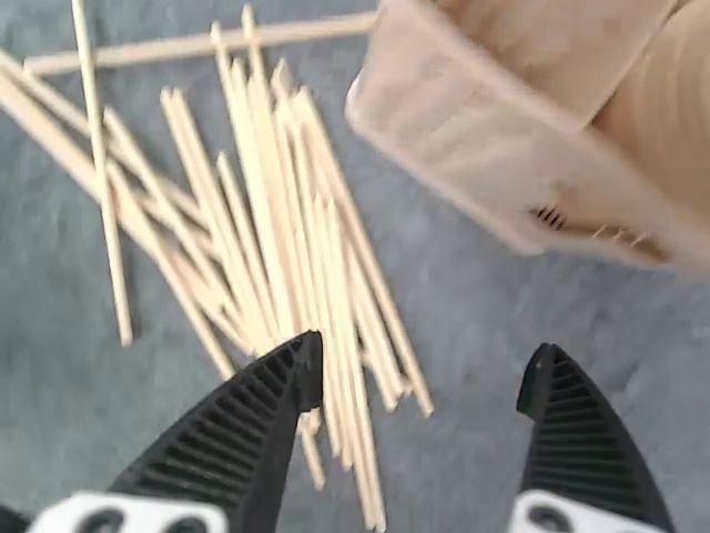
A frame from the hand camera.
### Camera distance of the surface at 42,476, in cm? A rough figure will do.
27 cm.

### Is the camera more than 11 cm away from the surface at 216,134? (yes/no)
Yes.

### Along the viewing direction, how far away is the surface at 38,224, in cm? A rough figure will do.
26 cm.

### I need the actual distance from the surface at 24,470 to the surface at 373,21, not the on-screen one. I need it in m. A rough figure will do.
0.30 m.

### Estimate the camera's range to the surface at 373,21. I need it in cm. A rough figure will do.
27 cm.

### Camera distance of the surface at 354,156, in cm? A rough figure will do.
27 cm.

